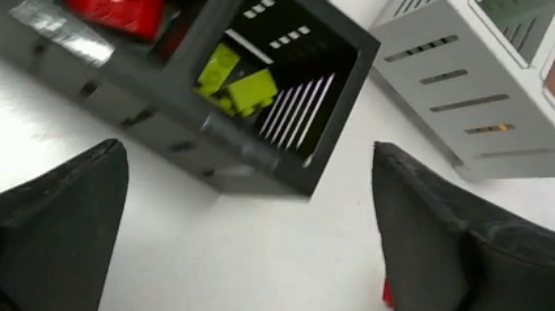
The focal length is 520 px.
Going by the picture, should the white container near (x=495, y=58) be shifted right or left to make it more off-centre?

right

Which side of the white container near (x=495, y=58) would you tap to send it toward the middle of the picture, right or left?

right

